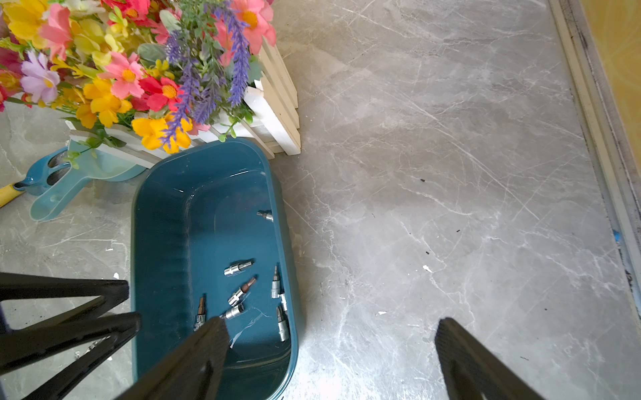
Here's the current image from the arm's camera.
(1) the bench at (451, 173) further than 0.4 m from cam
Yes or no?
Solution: No
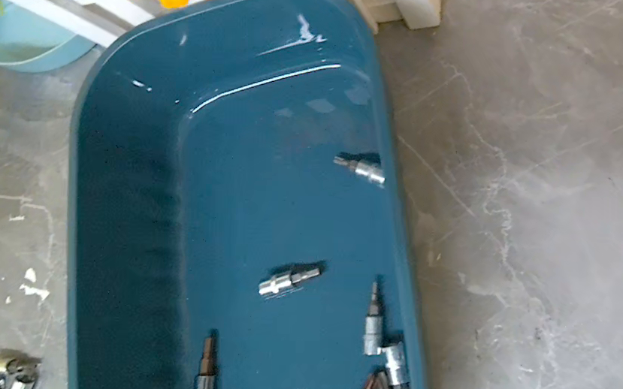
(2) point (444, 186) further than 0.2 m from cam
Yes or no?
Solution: Yes
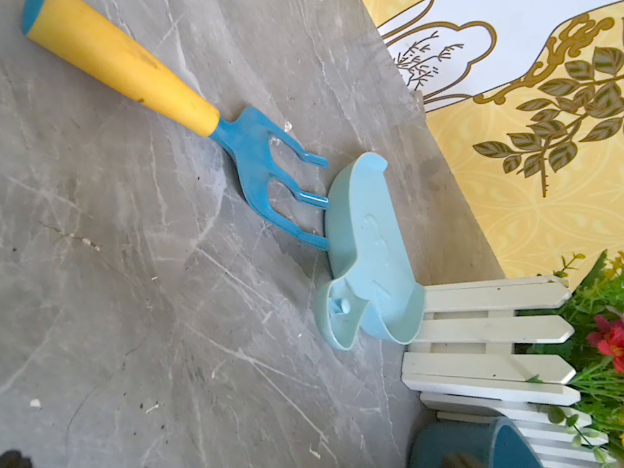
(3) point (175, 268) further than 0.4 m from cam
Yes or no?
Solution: No
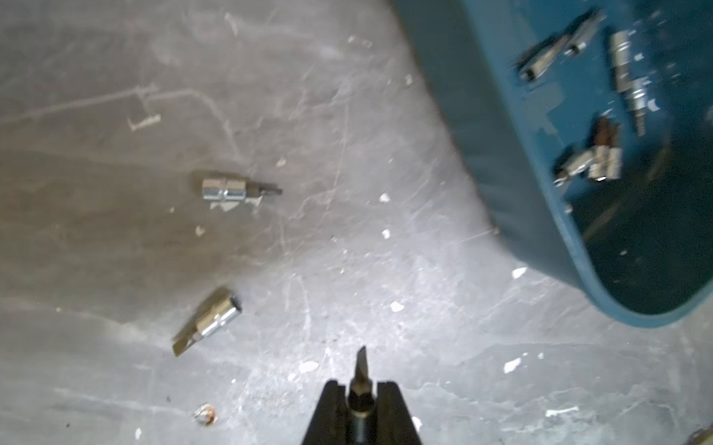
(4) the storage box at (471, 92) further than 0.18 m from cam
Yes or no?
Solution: No
